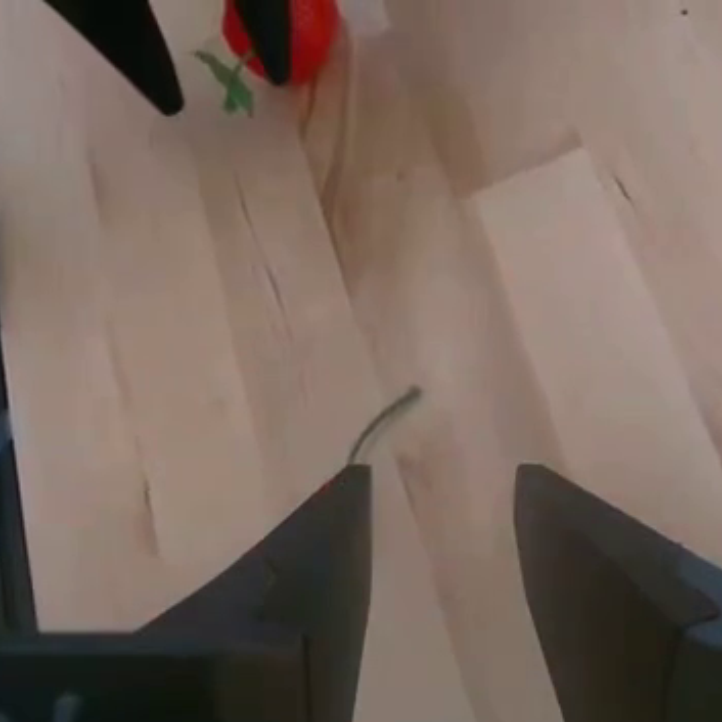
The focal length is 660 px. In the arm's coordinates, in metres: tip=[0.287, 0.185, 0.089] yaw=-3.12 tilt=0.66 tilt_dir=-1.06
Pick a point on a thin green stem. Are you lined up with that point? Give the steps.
Thin green stem: at (410, 395)
Where the gripper would land if lowered straight down: (538, 500)
Offset right in the image ≈ -0.041 m
Offset up in the image ≈ 0.035 m
Image right, in the arm's axes = (cos(yaw), sin(yaw)) = (cos(-3.12), sin(-3.12)) = (-1.000, -0.022)
Image up, in the arm's axes = (-sin(yaw), cos(yaw)) = (0.022, -1.000)
Move = offset right * image right + offset up * image up = -0.041 * (-1.000, -0.022) + 0.035 * (0.022, -1.000) = (0.042, -0.034) m
Target = tip + move = (0.287, 0.185) + (0.042, -0.034) = (0.329, 0.151) m
Length of the move = sqrt(0.042^2 + (-0.034)^2) = 0.054 m
Lined up (within 0.02 m)? 0.054 >= 0.02, so no
